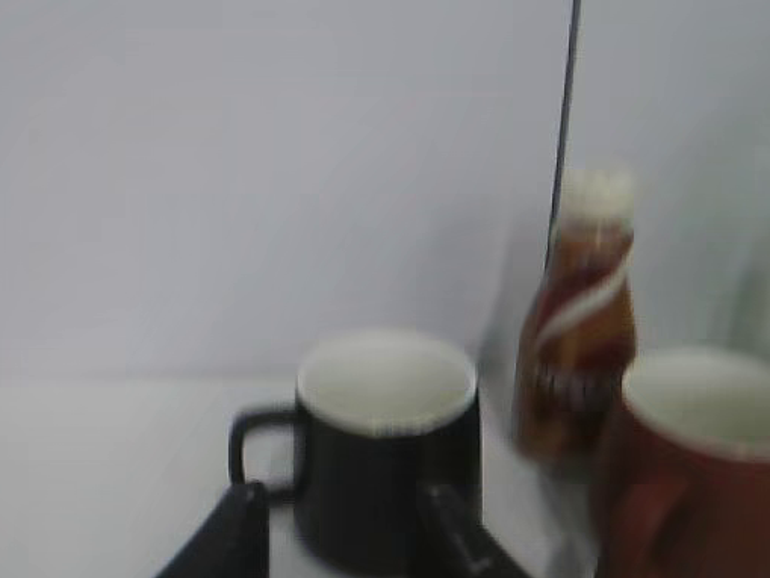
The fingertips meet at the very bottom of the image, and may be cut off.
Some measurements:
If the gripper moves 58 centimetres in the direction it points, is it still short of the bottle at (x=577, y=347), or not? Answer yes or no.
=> No.
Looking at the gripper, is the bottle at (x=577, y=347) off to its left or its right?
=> Right, that's it.
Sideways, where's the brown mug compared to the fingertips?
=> 14.0 centimetres right, roughly.
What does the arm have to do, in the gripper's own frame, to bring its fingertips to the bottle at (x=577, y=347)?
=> Move 12.1 centimetres right, 5.8 centimetres down and 23.7 centimetres forward.
